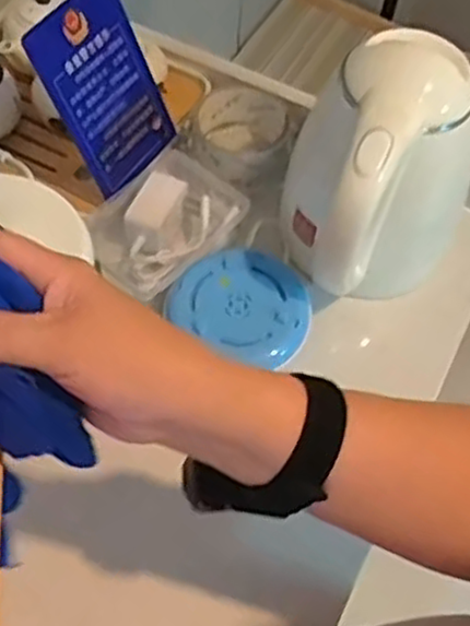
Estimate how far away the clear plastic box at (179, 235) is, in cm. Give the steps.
Opposite edges: (106, 276), (221, 178)
Real span ≈ 12.7 cm
Apparent span = √((221 − 106)² + (276 − 178)²) = 151 px
Focal length ≈ 770 px
Depth = focal length × real span ÷ apparent span = 770 × 12.7 ÷ 151 = 64.8 cm
